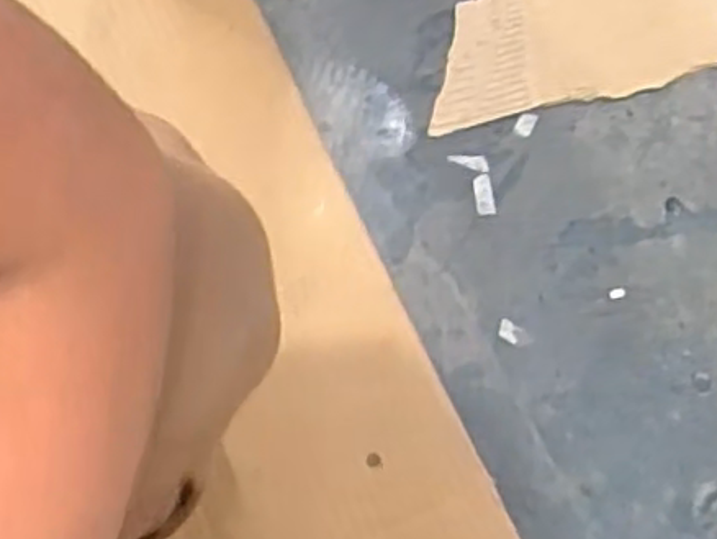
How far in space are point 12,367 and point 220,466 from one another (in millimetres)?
447

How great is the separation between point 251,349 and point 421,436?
1.103ft

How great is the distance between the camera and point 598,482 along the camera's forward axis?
0.631 meters

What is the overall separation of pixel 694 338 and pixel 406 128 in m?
0.241

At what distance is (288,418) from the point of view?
2.146ft

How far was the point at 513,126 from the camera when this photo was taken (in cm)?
71.4

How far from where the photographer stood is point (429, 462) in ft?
2.073

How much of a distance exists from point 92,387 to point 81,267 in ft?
0.086

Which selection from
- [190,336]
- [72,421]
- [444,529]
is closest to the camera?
[72,421]

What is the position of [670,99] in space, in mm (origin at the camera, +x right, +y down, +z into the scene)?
(217, -119, 709)

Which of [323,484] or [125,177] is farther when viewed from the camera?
[323,484]

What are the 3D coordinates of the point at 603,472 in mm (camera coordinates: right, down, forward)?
(151, 125, 633)

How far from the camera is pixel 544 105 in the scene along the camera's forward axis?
71.6cm

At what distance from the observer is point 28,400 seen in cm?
21.2

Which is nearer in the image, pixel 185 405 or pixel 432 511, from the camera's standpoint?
pixel 185 405

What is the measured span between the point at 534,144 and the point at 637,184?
0.075 metres

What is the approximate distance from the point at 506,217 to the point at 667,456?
7.37 inches

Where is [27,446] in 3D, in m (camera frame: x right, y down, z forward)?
(-0.068, 0.036, 0.212)

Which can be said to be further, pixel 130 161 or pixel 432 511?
pixel 432 511

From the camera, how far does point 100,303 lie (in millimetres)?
223

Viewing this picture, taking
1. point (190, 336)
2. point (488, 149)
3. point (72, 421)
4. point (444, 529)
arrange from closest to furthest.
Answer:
point (72, 421)
point (190, 336)
point (444, 529)
point (488, 149)

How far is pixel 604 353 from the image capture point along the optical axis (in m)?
0.660

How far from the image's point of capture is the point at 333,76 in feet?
2.421
